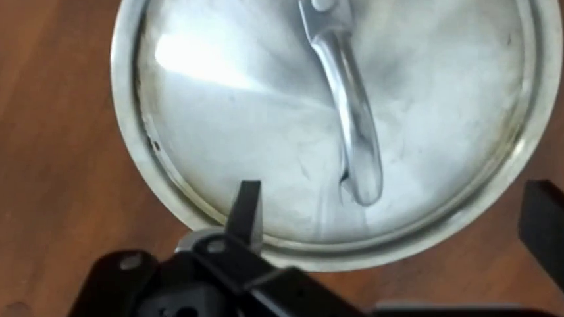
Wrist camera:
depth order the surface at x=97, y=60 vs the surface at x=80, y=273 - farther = The surface at x=80, y=273.
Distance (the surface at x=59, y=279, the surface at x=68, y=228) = 36 millimeters.
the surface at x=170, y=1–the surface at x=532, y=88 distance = 146 millimeters.
